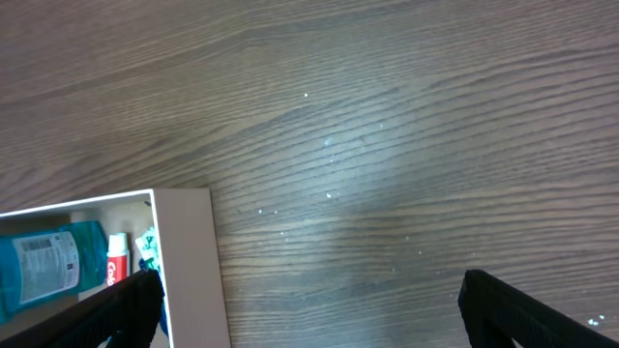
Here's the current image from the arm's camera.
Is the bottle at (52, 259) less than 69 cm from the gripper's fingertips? yep
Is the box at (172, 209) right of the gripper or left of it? left
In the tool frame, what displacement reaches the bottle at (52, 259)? left by 24.6 cm; down by 12.9 cm; forward by 16.4 cm
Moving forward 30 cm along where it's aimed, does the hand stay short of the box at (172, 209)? nope
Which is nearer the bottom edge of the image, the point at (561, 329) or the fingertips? the point at (561, 329)
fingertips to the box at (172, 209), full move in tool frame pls left by 11.7 cm; down by 7.1 cm; forward by 16.1 cm
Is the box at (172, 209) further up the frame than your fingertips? yep
